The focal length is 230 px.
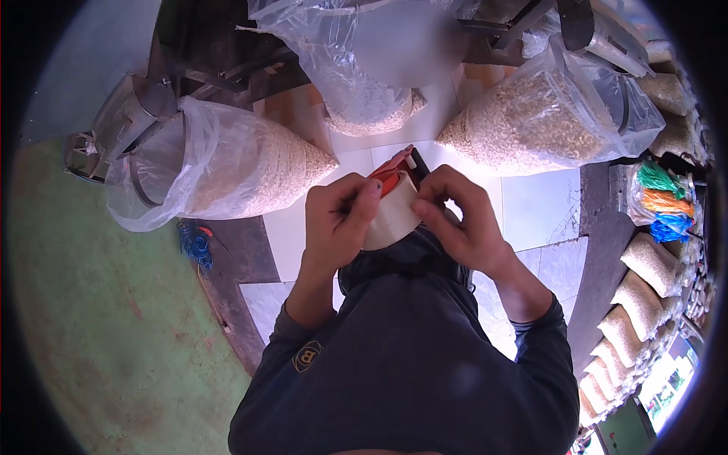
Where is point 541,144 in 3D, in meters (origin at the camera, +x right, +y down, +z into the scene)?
(0.562, -0.269, 0.558)

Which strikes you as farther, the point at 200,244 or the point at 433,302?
the point at 200,244

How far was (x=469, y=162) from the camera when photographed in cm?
127.4

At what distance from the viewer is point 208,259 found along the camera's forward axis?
1795mm

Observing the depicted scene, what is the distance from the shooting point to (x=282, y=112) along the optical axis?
1.383 m

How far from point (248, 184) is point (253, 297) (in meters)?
1.528

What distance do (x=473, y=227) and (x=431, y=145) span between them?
1.244 m

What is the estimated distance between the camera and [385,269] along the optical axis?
0.449 meters

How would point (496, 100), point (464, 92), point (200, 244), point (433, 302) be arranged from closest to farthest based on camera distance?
point (433, 302) → point (496, 100) → point (464, 92) → point (200, 244)

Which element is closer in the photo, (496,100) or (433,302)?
(433,302)

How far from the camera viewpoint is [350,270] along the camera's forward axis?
50.3 centimetres

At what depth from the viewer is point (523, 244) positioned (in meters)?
1.477

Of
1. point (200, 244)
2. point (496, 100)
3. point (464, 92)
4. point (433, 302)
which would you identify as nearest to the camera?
point (433, 302)

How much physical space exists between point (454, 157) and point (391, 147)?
386 mm

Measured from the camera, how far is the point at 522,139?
577 millimetres

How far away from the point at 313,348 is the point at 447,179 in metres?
0.275

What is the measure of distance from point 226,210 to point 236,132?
0.243 meters

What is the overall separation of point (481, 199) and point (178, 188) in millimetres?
546

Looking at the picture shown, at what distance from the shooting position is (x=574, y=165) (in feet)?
1.676

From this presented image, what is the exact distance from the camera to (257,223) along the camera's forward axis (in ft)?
5.396

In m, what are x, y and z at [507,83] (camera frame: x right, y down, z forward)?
(0.480, -0.490, 0.570)

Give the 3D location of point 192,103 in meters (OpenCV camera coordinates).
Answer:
(-0.408, -0.295, 0.377)
